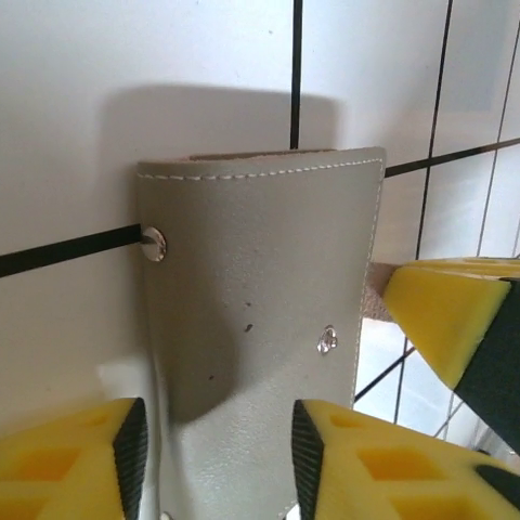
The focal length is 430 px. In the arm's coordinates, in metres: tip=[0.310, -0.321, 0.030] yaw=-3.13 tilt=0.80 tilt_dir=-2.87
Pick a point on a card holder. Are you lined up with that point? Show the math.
Card holder: pixel (259, 325)
Spot straight below the gripper: (210, 412)
Error right in the image: about 0.013 m
Error up in the image: about 0.018 m
Image right, in the arm's axes = (cos(yaw), sin(yaw)) = (cos(-3.13), sin(-3.13)) = (-1.000, -0.012)
Image up, in the arm's axes = (-sin(yaw), cos(yaw)) = (0.012, -1.000)
Move = error right * image right + error up * image up = 0.013 * (-1.000, -0.012) + 0.018 * (0.012, -1.000) = (-0.013, -0.018) m
New position = tip + move = (0.310, -0.321) + (-0.013, -0.018) = (0.297, -0.339) m
Length of the move = sqrt((-0.013)^2 + (-0.018)^2) = 0.022 m
Lined up (within 0.02 m)? 0.022 >= 0.02, so no
